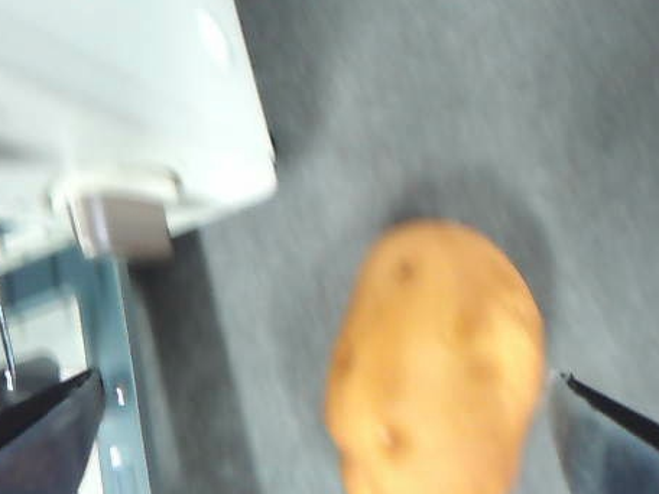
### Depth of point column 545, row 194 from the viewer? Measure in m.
0.226 m

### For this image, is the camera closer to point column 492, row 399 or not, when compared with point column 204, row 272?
yes

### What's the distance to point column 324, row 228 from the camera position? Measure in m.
0.255 m

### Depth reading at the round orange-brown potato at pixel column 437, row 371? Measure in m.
0.182 m

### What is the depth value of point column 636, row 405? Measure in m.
0.210 m

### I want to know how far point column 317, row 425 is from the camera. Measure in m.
0.249 m

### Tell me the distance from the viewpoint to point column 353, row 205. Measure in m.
0.251 m

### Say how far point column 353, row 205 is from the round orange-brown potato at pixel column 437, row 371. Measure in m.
0.089 m

